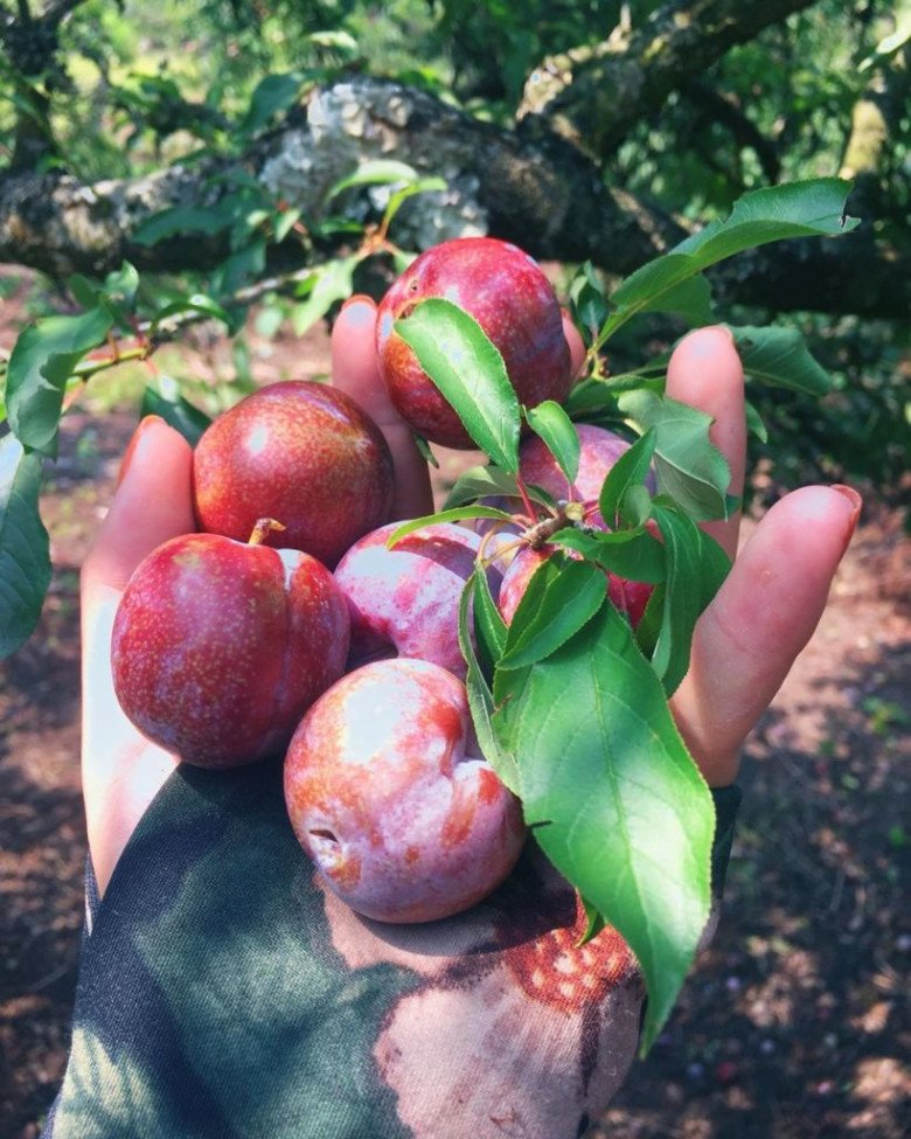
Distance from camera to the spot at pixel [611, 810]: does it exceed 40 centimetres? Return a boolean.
false
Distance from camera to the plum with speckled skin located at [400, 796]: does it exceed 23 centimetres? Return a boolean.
true
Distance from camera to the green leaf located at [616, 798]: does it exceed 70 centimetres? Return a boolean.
false
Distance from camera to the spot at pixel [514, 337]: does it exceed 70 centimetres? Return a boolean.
false
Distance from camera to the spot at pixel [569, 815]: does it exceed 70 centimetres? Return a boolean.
false
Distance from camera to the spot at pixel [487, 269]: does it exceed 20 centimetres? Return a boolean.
true
